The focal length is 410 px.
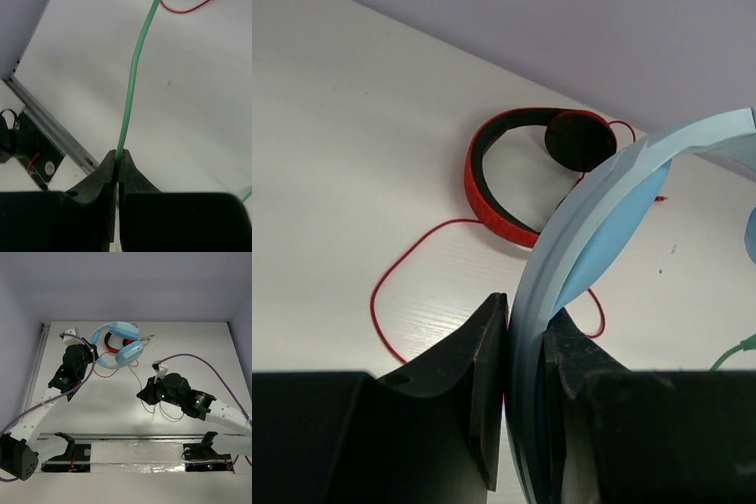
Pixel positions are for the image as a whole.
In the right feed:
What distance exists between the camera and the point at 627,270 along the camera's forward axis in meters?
0.491

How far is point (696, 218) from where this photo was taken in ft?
1.886

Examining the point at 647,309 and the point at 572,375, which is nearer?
the point at 572,375

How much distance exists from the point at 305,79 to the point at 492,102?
201 mm

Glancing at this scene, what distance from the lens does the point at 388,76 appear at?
0.468 metres

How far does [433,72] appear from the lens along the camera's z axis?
49.4cm

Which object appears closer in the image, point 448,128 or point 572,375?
point 572,375

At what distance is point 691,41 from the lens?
473 mm

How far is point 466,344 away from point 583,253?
4.3 cm

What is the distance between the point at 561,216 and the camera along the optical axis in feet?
0.393

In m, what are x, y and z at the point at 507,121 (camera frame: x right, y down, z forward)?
(0.005, -0.146, 0.464)

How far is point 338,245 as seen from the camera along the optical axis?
379mm

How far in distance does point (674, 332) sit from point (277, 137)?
47.0 centimetres

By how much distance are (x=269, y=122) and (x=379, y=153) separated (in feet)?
0.322

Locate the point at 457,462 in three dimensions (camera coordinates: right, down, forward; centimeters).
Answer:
(-0.7, 3.3, 6.5)

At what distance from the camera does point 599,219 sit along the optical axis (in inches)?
4.43

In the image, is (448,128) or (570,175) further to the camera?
(570,175)
